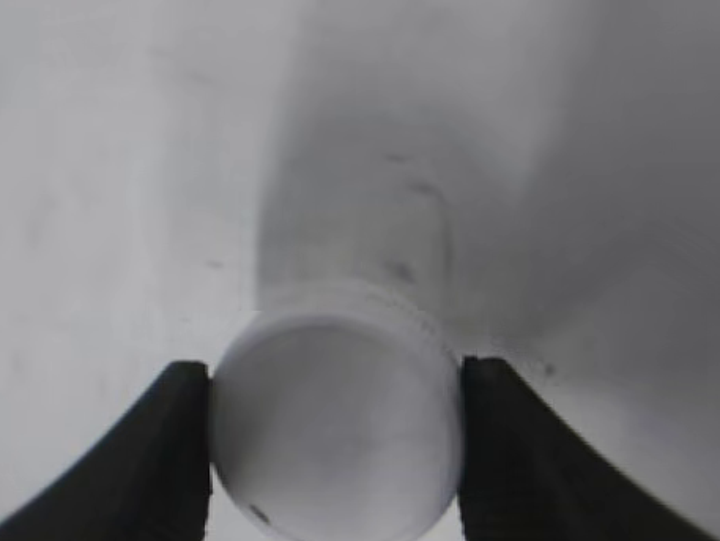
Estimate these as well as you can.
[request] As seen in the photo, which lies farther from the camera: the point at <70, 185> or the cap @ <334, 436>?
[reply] My answer is the point at <70, 185>.
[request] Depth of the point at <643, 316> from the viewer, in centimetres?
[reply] Its depth is about 11.8 centimetres.
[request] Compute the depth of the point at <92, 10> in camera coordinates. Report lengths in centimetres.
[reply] Its depth is about 12.5 centimetres.
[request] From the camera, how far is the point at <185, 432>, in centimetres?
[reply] That's 10.0 centimetres.
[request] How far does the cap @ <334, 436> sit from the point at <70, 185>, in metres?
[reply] approx 0.067 metres
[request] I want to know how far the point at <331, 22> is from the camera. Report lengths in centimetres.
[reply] Estimated at 11.6 centimetres.
